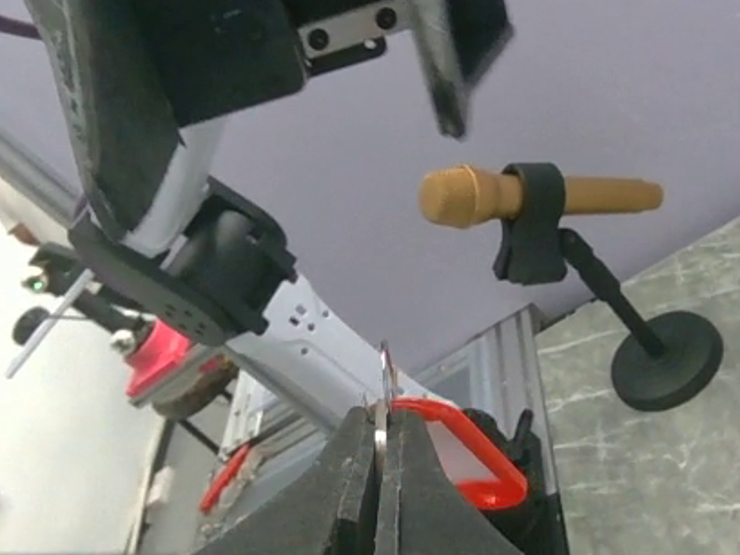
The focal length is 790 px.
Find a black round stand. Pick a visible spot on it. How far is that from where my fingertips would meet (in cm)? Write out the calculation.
Where the fingertips would meet: at (386, 423), depth ≈ 14.9 cm
Black round stand: at (655, 381), depth ≈ 73.2 cm
Forward = object depth - fingertip depth = 73.2 - 14.9 = 58.3 cm
Right of the fingertips ≈ 22.8 cm
Down from the fingertips ≈ 3.4 cm
Total distance = √(forward² + right² + down²) = √(58.3² + 22.8² + 3.4²) = 62.7 cm
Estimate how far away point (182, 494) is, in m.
3.03
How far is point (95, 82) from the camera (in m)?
0.16
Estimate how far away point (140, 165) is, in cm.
17.5
